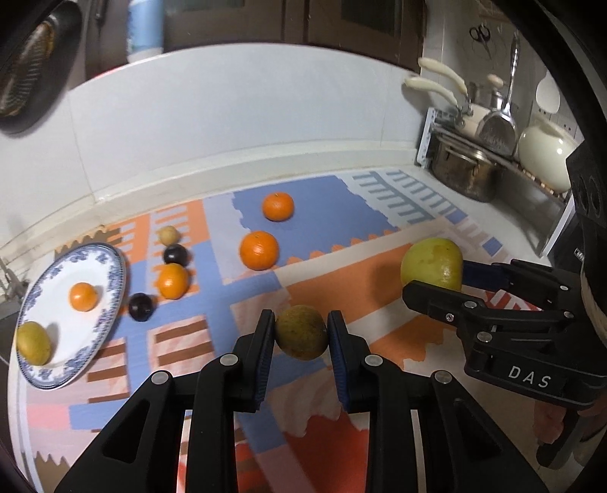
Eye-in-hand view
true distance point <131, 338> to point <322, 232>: 247 millimeters
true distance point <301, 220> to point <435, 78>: 559 millimeters
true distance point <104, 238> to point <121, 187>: 88 millimeters
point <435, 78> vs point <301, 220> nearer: point <301, 220>
